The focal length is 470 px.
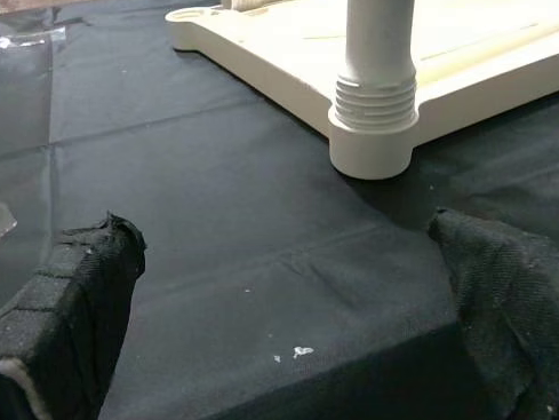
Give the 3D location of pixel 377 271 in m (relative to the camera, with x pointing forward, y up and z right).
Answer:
(0.229, -0.030, 0.047)

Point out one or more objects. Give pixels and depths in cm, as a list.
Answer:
- socket (373, 135): 26.9 cm

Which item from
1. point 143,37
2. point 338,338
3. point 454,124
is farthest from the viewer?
point 143,37

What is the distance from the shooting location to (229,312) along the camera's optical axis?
0.702 ft

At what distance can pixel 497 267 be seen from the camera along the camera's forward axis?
0.083 m

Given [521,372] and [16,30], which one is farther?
[16,30]

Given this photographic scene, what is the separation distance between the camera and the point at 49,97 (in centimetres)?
44.1

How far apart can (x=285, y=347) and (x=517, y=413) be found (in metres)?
0.129

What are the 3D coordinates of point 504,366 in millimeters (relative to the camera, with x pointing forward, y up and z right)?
(80, -26, 37)

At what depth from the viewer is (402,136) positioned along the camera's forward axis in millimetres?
271

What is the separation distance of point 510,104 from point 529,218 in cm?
11.8

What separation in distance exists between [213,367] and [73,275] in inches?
5.16

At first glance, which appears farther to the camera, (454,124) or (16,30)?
(16,30)

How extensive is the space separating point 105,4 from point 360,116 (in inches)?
25.83

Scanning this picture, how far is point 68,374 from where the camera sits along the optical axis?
0.223 ft

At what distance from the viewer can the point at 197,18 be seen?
0.513 meters

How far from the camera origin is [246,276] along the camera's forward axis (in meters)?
0.232

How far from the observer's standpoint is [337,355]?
0.636ft
